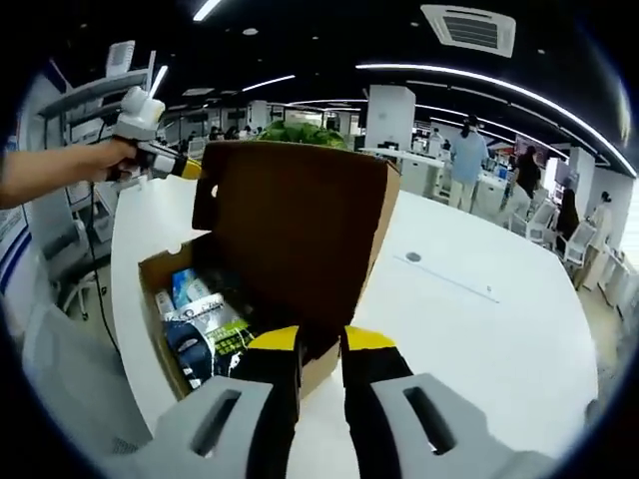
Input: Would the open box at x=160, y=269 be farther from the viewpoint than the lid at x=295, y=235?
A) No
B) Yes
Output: B)
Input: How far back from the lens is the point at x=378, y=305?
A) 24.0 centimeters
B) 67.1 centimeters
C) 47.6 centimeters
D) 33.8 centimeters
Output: D)
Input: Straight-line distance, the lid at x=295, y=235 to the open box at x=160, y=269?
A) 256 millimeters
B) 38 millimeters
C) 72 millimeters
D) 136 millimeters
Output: A)
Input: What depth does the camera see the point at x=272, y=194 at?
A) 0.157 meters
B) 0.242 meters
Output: B)
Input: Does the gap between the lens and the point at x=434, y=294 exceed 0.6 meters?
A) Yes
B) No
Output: B)
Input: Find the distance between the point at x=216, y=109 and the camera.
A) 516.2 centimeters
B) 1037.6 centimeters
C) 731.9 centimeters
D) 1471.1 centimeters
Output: A)
